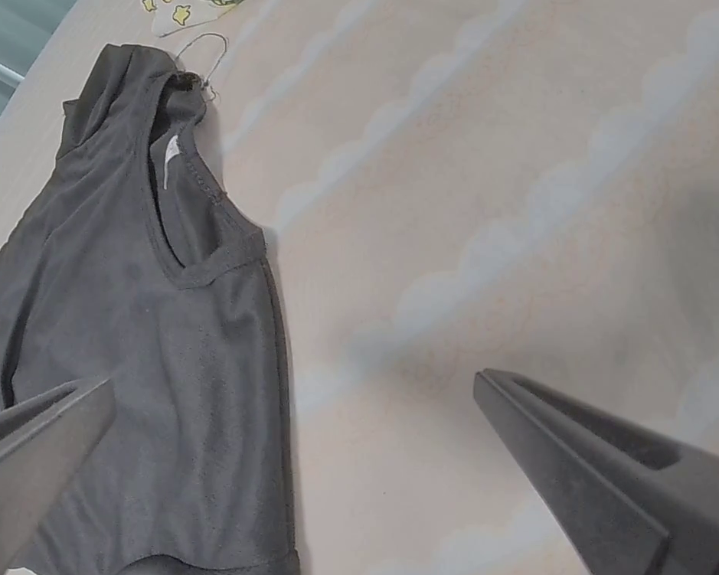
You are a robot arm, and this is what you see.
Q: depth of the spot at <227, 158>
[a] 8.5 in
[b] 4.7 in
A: [a]
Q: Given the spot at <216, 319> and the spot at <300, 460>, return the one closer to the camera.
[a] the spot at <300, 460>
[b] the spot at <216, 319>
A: [a]
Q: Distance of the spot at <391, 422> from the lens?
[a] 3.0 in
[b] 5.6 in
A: [b]
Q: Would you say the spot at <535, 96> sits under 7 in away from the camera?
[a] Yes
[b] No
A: [a]
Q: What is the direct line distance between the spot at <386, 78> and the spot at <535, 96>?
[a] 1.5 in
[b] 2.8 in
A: [b]
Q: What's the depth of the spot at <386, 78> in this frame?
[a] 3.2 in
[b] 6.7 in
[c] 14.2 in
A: [b]
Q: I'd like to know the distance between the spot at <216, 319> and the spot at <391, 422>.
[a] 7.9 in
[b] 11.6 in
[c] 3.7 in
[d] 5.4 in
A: [c]
